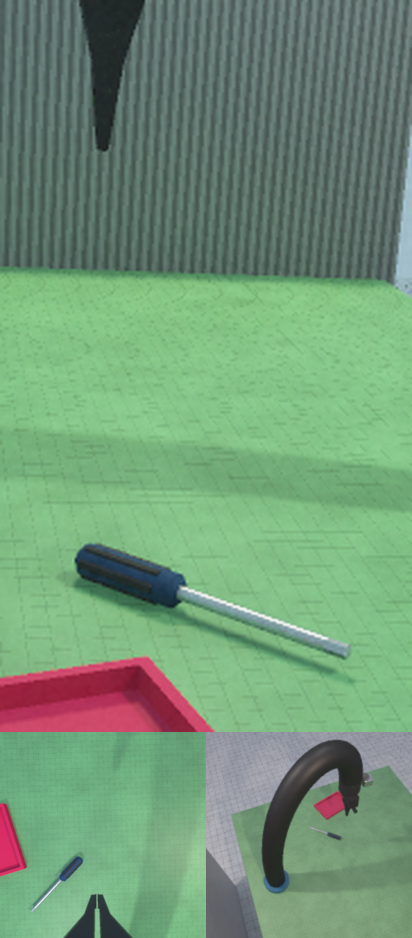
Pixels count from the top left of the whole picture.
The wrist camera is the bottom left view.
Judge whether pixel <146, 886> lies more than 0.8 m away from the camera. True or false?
False
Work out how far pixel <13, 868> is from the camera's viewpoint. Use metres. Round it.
Maybe 0.30 m.
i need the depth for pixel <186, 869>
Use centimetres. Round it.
About 33 cm from the camera.
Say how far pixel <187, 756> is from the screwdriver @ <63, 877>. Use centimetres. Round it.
~34 cm
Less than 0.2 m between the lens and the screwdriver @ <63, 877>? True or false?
False
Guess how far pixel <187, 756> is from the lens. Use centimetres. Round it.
32 cm from the camera.
